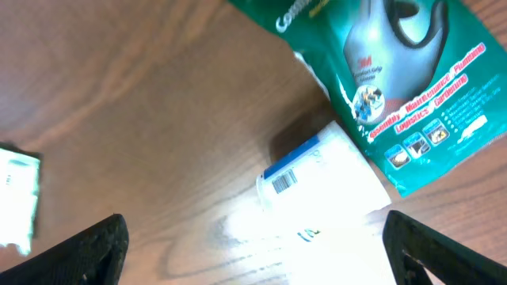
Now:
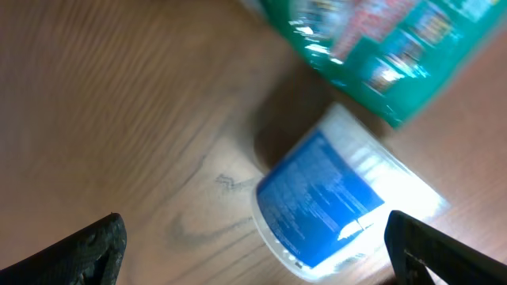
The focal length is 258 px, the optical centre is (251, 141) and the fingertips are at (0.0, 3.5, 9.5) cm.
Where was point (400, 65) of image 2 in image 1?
[411, 151]
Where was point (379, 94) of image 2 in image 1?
[395, 167]
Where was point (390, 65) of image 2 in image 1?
[405, 150]
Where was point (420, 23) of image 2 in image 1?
[429, 129]
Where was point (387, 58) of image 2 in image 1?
[404, 146]
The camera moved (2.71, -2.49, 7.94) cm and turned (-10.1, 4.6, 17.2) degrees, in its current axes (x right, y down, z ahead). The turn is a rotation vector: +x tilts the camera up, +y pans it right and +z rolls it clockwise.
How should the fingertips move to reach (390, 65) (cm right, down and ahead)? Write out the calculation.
Match in image 1: (405, 150)
Lens distortion: small, but there's too little parallax to triangulate reliably
Depth: about 14.8 cm
Right of the camera = (x - centre x) * depth / focal length = (390 - 251) * 14.8 / 258 = 8.0 cm
Down from the camera = (y - centre y) * depth / focal length = (65 - 141) * 14.8 / 258 = -4.4 cm
From the fingertips = (right, down, depth) - fingertips = (8.0, -4.4, 14.8) - (0.0, 3.5, 9.5) = (8.0, -7.9, 5.3) cm
Between the fingers? no
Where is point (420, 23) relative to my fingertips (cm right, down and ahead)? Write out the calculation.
Match in image 1: (429, 129)
Lens distortion: small
With the camera's turn undone = (429, 129) rotated by (10.1, -4.6, -17.2) degrees = (389, 36)
Shift in x = 389 - 420 = -31 px
Pixels from centre = 389 - 251 = 138 px
Depth = (focal length * move right - pixels from centre * move ahead) / shift = (258 * 2.71 - 138 * 7.94) / (-31) = (699.18 - 1095.72) / (-31) = -396.54 / (-31) = 12.8 cm
Right of the camera: about 8.5 cm
Down from the camera: about -6.0 cm
From the fingertips = (right, down, depth) - fingertips = (8.5, -6.0, 12.8) - (0.0, 3.5, 9.5) = (8.5, -9.5, 3.3) cm
Between the fingers? no
